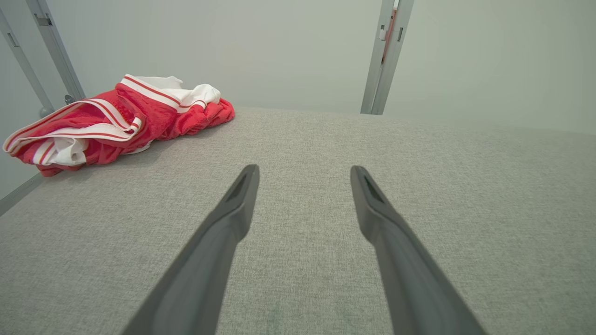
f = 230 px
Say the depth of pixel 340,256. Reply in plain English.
The z-distance from the camera to pixel 340,256 is 19.2 centimeters.
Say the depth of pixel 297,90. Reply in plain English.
The z-distance from the camera to pixel 297,90 is 72.7 centimeters.
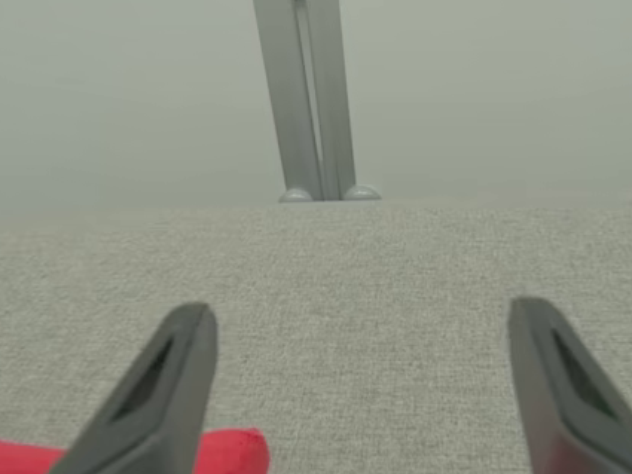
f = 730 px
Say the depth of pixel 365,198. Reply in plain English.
The z-distance from the camera to pixel 365,198 is 76.1 centimeters.
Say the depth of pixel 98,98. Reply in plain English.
The z-distance from the camera to pixel 98,98 is 75.9 centimeters.
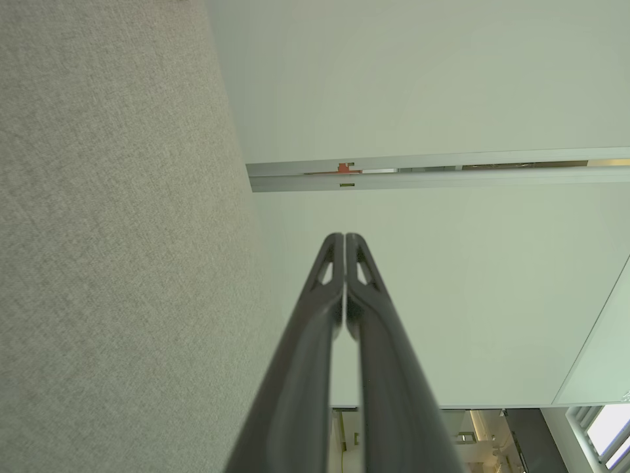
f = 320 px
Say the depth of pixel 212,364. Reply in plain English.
The z-distance from the camera to pixel 212,364 is 30.8 centimeters.
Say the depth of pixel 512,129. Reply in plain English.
The z-distance from the camera to pixel 512,129 is 63.6 centimeters.
